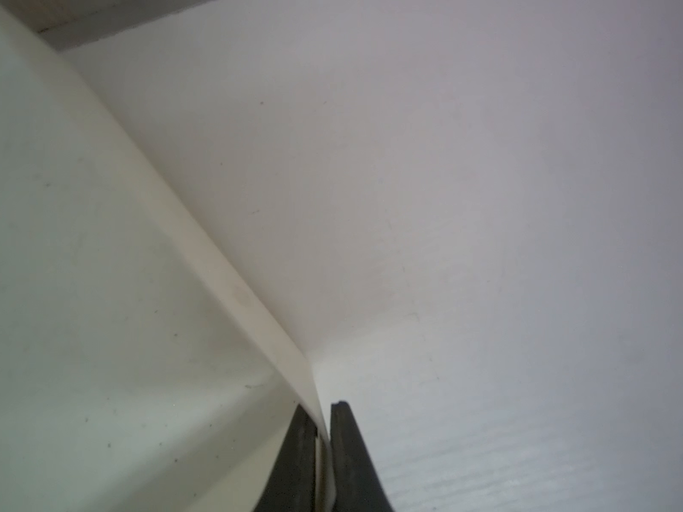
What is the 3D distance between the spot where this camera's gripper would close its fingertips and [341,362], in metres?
0.03

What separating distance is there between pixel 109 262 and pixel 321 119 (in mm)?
104

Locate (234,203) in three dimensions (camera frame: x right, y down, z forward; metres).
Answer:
(-0.044, -0.020, 0.116)

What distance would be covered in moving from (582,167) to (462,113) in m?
0.05

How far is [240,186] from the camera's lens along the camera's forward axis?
4.55 inches

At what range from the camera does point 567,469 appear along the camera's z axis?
4.79 inches

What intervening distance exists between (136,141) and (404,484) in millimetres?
173

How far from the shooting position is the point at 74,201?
113 millimetres

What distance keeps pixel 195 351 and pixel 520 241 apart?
0.455 feet

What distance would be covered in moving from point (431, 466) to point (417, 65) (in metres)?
0.15

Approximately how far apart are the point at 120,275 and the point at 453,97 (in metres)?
0.15

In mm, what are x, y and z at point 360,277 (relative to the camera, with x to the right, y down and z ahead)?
(8, 8, 118)

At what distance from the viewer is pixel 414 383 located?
0.12 m

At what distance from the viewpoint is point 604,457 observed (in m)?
0.12

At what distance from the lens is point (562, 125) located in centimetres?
11.8

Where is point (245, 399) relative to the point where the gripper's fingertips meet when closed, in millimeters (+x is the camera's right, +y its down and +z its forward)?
(-35, 6, 22)

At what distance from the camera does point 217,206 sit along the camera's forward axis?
11.6 cm

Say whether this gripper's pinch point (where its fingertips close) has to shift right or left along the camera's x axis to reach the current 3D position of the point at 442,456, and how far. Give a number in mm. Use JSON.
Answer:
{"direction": "right", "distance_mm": 46}

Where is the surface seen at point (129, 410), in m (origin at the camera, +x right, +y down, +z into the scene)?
(-0.090, 0.061, 0.117)

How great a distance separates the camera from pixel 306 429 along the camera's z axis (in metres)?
0.08

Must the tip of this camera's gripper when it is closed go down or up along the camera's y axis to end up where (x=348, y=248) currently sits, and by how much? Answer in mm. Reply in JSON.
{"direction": "up", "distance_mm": 52}

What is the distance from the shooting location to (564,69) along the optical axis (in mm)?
117
